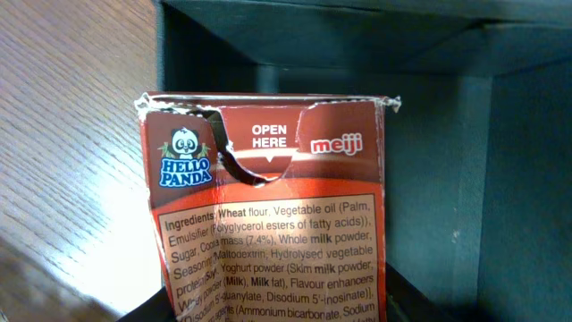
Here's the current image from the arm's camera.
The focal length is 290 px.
Question: Hey, which is nearer the camera, the spot at (471, 66) or the spot at (160, 229)?
A: the spot at (471, 66)
B: the spot at (160, 229)
Answer: B

Question: How far away from the viewer does the spot at (142, 180) sit?
A: 356 mm
B: 39 mm
C: 81 mm
D: 170 mm
Answer: D

Question: The spot at (52, 260) or the spot at (206, 176), farther from camera?
A: the spot at (52, 260)
B: the spot at (206, 176)
Answer: A

Question: Checking: how far is the spot at (281, 196) from my camera right now?
A: 70 mm
B: 38 mm
Answer: A

Question: depth from camera for the spot at (29, 260)
A: 265 mm
B: 165 mm
Answer: B

